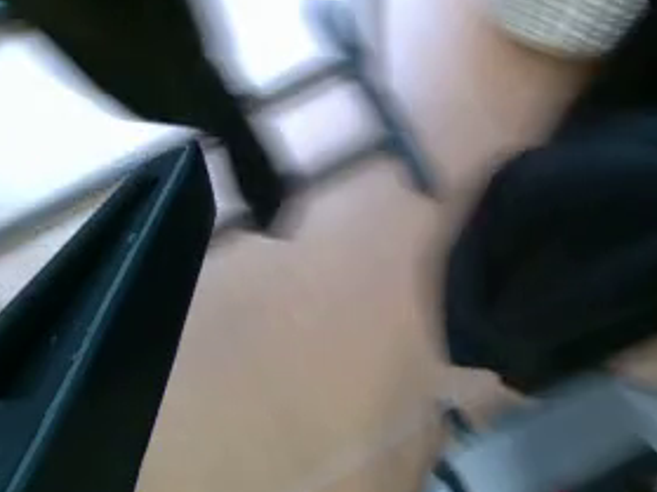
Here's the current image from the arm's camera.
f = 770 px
Input: Could you estimate how far point (255, 462) is from the camera in m?
Output: about 1.20 metres
Input: Compute the depth of point (460, 60) in camera coordinates. [m]
Output: about 1.28 metres
Input: What is the distance between the camera and point (410, 156) in m?
Output: about 1.25 metres
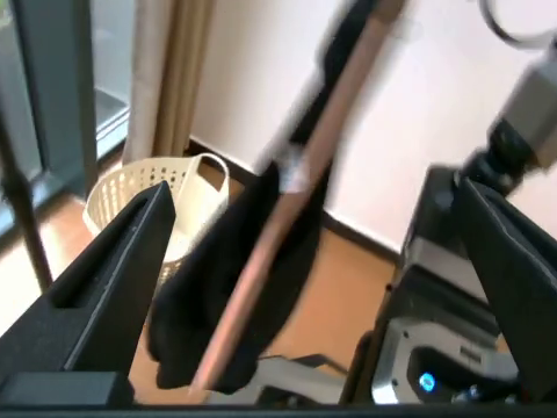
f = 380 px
Input: Could you estimate how far point (492, 85) is from the camera in m?
Output: about 1.03 metres
Input: Compute the depth of point (195, 201) in camera coordinates. [m]
Output: about 1.13 metres
Input: What is the distance between the camera and point (186, 230) in m?
Output: about 1.21 metres
